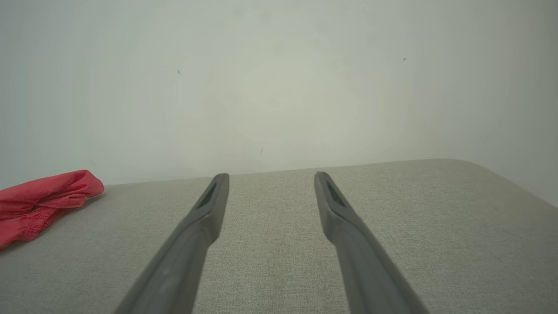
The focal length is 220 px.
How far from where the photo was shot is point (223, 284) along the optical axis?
226mm

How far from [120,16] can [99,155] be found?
0.431 metres

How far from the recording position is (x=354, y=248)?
6.9 centimetres

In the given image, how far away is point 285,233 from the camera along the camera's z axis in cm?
28.3

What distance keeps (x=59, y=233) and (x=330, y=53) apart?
0.663m

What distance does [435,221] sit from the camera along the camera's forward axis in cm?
27.3

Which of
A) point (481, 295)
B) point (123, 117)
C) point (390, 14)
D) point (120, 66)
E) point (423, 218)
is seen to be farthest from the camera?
point (123, 117)

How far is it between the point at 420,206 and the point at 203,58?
1.918 ft

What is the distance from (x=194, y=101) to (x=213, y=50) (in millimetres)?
143

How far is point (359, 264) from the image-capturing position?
64 millimetres

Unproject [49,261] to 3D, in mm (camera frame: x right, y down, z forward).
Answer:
(-335, 125, 282)

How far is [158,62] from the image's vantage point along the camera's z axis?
0.556m

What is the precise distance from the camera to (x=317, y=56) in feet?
1.700

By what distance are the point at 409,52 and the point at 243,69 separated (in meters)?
0.409

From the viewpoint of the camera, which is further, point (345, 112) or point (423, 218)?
point (345, 112)

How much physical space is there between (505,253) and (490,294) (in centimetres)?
6.7

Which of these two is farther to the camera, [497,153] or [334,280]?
[497,153]

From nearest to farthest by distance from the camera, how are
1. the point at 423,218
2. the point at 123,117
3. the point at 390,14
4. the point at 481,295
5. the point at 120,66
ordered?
1. the point at 481,295
2. the point at 423,218
3. the point at 390,14
4. the point at 120,66
5. the point at 123,117

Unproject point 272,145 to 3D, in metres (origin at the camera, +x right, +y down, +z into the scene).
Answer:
(-0.028, -0.085, 0.623)

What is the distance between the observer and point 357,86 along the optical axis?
21.19 inches

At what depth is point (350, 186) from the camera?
0.374 m

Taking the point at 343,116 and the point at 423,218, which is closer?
the point at 423,218

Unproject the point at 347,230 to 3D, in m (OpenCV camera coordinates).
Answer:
(0.023, 0.020, 0.075)
